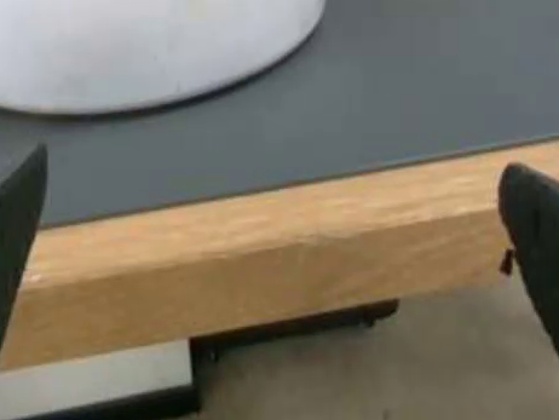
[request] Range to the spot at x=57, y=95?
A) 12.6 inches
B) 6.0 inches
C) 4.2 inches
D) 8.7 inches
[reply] D
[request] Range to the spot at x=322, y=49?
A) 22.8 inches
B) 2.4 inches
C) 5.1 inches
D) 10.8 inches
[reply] D
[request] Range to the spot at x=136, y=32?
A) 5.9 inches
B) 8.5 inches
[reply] B
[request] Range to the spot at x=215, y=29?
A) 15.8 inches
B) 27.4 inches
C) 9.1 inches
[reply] C
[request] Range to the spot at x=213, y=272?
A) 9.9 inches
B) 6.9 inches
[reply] B
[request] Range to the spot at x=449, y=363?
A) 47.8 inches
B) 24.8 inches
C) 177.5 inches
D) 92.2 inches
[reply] A
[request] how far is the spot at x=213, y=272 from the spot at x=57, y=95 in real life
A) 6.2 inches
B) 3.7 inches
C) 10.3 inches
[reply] B
